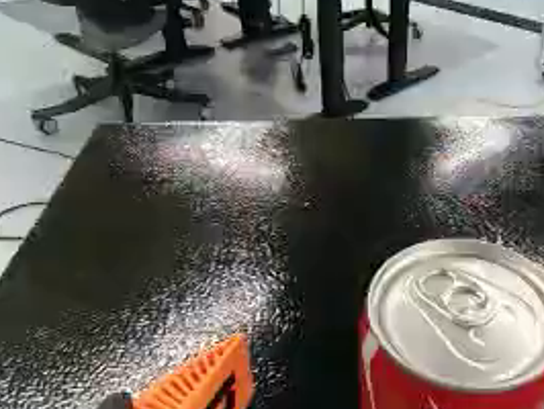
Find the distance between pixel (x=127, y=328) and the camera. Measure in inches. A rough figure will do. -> 11 in
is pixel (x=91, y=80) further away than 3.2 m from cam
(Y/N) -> N
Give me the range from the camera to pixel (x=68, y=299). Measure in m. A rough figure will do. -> 0.30 m
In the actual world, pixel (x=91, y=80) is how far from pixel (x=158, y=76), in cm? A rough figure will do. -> 26 cm
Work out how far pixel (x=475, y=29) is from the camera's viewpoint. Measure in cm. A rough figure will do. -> 348 cm
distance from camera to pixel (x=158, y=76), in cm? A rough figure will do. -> 252 cm
